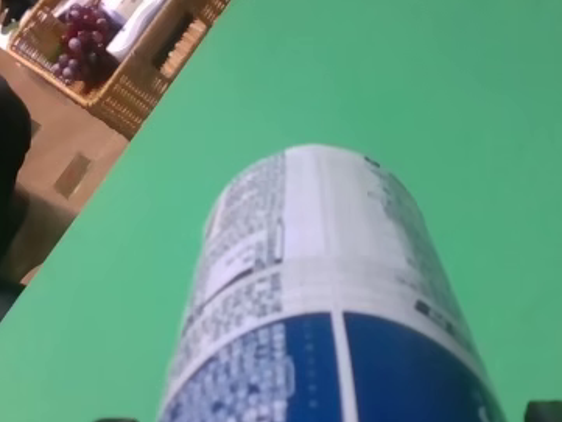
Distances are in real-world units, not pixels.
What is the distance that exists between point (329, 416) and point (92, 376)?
0.55 metres

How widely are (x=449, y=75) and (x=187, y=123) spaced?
0.23 metres

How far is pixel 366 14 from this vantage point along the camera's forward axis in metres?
0.65

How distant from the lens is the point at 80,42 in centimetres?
145.1

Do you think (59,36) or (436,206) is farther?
(59,36)

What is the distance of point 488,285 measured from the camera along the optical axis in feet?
1.52

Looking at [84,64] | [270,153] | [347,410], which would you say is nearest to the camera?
[347,410]

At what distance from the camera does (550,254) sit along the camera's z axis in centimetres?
45.1

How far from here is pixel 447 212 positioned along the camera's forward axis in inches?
19.88

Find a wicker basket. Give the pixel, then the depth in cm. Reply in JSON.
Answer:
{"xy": [125, 19], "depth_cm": 144.6}

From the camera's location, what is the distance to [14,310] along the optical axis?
71.8cm

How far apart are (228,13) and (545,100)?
0.33 meters

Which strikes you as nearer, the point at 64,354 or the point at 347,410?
the point at 347,410

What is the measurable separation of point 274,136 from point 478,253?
20.2 centimetres

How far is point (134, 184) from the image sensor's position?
71.1 centimetres

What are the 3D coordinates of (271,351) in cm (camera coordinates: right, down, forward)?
(-0.1, 1.5, 10.5)

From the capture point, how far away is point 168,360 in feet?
1.91

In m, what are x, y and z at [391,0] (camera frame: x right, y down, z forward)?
(0.074, -0.141, 0.636)
